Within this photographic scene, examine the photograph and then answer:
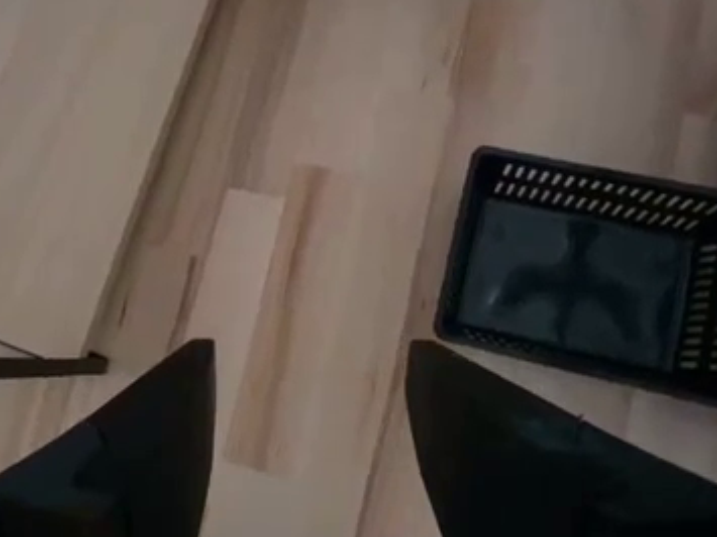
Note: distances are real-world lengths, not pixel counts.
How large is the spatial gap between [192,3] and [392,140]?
0.520ft

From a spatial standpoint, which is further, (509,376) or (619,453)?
(509,376)

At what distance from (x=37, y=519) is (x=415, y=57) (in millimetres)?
447

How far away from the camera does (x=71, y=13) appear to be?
411mm

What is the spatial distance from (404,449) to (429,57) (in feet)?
0.846

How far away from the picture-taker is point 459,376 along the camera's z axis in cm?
9.3

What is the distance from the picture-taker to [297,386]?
0.420 m

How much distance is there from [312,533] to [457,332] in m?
0.155

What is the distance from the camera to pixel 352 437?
415 millimetres

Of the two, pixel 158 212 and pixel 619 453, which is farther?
pixel 158 212

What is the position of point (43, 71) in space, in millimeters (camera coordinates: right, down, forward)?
(-209, -131, 406)

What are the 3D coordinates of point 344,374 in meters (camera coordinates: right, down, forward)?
(-0.011, 0.068, 0.421)

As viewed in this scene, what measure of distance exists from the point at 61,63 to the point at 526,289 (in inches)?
13.12

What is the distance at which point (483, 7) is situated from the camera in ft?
1.494

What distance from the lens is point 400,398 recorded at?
0.418 meters

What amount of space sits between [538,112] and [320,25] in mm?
158

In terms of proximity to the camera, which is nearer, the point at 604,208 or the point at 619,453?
the point at 619,453

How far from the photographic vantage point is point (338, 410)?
418 millimetres

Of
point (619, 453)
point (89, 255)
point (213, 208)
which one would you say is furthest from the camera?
point (213, 208)

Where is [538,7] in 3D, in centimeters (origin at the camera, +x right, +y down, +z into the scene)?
(11.8, -17.5, 45.4)

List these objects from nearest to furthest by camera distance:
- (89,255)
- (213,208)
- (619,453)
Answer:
(619,453) → (89,255) → (213,208)

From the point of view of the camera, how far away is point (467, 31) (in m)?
0.453

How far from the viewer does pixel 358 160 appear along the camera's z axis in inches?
17.39
